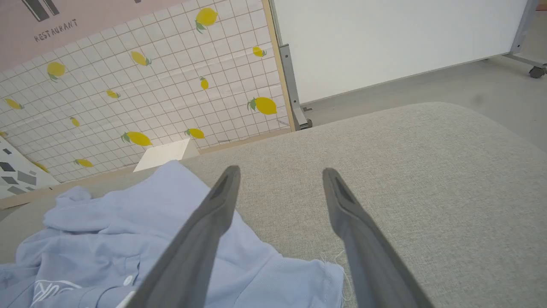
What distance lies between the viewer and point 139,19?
61.2 cm

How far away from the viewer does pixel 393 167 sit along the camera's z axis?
0.281 meters

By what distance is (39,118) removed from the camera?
779 mm

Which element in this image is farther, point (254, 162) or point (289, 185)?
point (254, 162)

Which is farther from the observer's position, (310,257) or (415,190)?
(415,190)

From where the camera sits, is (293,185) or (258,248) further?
(293,185)

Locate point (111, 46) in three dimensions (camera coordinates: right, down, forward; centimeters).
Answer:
(-51.7, -34.5, 65.0)

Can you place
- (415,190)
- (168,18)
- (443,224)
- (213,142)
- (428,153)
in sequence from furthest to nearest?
1. (213,142)
2. (168,18)
3. (428,153)
4. (415,190)
5. (443,224)

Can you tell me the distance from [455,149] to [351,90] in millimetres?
758

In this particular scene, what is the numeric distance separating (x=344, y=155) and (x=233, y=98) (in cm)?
57.7

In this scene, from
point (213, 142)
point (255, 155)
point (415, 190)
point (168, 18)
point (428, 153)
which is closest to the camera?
point (415, 190)

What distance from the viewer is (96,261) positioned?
0.877 feet

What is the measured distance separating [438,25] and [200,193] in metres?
1.097

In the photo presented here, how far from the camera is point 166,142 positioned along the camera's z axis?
35.11 inches

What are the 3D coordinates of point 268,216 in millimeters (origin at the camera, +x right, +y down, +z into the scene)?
(-7, 78, 264)

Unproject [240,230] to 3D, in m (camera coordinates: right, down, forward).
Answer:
(-0.039, 0.090, 0.250)

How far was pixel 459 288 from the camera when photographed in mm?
170

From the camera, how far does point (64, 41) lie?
62.6 centimetres

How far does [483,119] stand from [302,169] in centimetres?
30.9

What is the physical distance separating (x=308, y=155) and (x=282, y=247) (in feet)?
0.503

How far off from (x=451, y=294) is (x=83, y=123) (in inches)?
44.60

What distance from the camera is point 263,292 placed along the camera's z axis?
7.89 inches

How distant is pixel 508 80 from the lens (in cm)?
84.2
